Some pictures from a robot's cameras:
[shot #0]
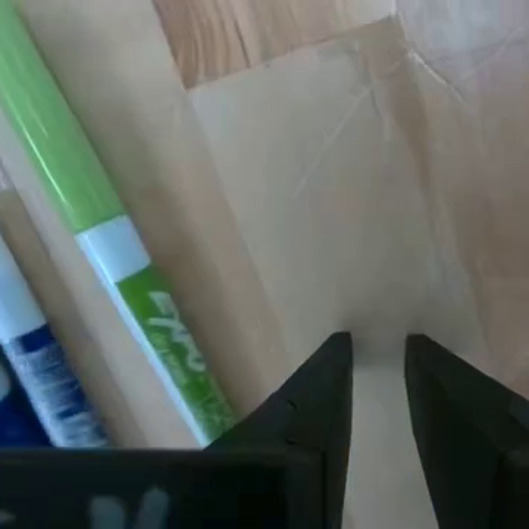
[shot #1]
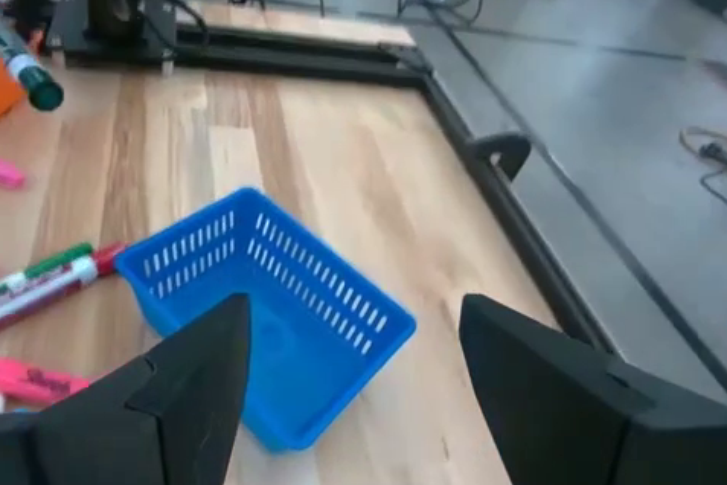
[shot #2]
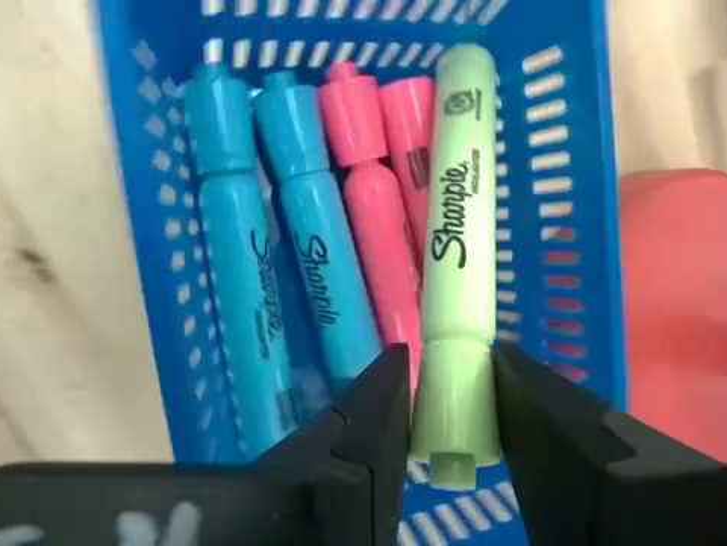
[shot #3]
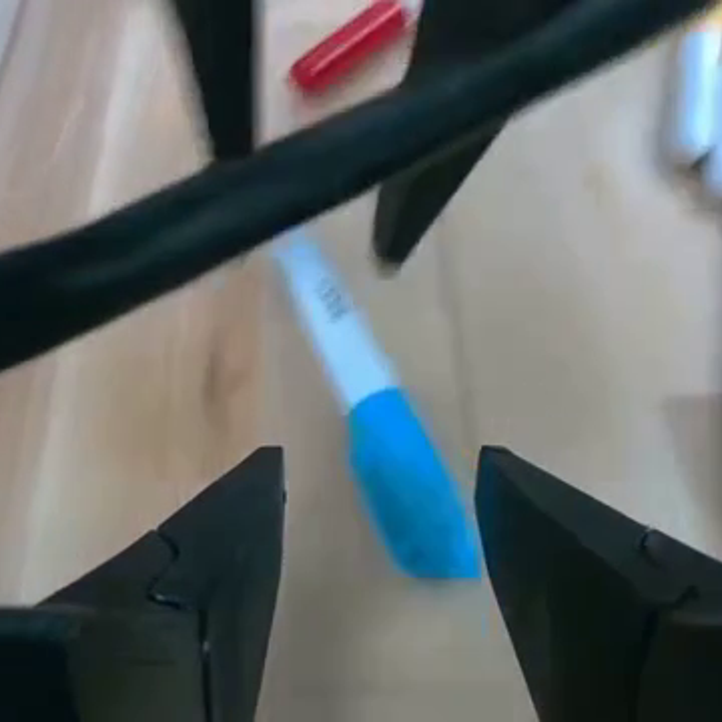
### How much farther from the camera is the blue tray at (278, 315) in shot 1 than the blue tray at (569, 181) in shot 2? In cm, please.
21.7cm.

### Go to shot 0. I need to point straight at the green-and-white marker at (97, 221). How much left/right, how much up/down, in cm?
5.6cm to the left and 3.2cm up.

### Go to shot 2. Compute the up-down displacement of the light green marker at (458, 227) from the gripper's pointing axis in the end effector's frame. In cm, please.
2.7cm up.

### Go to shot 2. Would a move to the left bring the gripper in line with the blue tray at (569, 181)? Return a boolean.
False

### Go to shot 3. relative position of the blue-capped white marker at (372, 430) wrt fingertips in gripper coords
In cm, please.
0.1cm to the left, 0.1cm up and 1.7cm forward.

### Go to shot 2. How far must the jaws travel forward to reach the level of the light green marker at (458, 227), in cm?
About 1.3cm.

